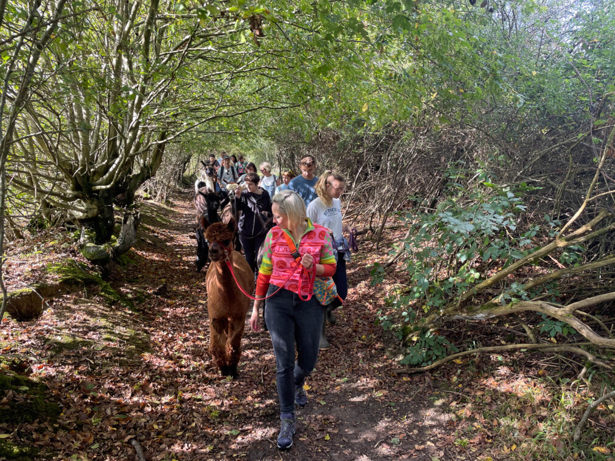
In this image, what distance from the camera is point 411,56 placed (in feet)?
16.8

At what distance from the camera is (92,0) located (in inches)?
193

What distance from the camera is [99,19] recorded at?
19.6ft

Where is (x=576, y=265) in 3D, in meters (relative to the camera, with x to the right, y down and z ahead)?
(2.73, 0.36, 3.54)

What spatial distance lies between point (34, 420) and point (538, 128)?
6534mm

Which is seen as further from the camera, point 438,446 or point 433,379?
point 433,379

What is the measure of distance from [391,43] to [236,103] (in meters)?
3.40

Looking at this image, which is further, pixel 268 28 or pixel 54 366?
pixel 268 28

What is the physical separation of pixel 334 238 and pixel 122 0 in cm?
505

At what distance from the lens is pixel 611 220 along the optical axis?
3.92m

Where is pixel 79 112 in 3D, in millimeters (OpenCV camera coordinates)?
(-3691, -1915, 5648)

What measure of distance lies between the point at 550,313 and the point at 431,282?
1286 millimetres

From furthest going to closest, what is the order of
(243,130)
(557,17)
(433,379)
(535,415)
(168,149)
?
(168,149), (243,130), (557,17), (433,379), (535,415)

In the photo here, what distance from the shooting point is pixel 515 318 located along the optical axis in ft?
13.7

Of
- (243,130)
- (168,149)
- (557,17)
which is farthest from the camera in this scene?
(168,149)

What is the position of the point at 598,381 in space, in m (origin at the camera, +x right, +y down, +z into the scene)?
(2.68, 1.39, 3.21)

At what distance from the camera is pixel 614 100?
13.3 ft

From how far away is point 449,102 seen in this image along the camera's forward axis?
5421mm

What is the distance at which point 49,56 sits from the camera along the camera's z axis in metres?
4.72

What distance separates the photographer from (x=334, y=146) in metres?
13.1

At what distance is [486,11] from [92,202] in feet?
23.2

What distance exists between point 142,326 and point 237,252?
1752 millimetres

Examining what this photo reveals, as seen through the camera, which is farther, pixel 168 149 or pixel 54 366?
pixel 168 149
